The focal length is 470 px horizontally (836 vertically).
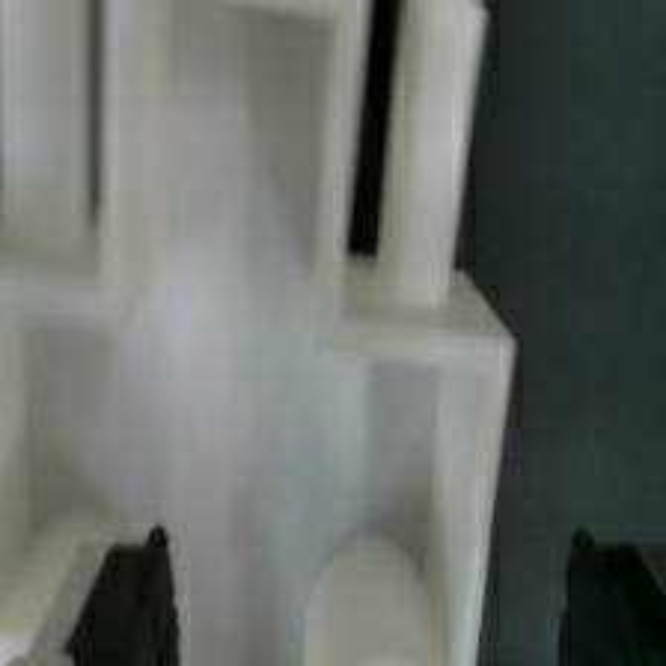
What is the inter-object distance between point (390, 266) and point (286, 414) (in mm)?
35

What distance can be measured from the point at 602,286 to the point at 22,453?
0.447 feet

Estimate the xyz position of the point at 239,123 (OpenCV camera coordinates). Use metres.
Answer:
(-0.021, -0.025, 0.100)

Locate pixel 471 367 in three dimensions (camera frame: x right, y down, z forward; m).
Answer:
(0.024, 0.004, 0.083)

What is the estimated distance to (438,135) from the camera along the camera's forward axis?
0.285 feet

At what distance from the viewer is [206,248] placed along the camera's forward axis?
0.104 m

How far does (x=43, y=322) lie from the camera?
0.105 metres

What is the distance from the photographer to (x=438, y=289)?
90 mm

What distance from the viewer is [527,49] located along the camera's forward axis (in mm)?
103

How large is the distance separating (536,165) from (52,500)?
0.398 feet

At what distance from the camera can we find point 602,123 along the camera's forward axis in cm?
10.7

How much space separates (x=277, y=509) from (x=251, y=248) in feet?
0.123

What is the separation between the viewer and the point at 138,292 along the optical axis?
8.7 centimetres

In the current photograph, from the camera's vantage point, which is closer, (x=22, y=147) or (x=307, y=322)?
(x=22, y=147)

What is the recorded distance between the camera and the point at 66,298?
0.076 metres

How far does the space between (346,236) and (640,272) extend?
72mm

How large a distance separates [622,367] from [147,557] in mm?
111

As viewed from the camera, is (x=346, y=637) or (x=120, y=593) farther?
(x=346, y=637)

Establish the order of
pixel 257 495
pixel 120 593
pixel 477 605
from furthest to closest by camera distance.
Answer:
pixel 257 495 → pixel 477 605 → pixel 120 593

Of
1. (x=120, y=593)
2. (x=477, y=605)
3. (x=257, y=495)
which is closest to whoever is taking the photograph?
(x=120, y=593)

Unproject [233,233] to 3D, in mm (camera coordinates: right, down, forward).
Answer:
(-23, -12, 104)

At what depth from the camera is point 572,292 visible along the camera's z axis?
4.47 inches
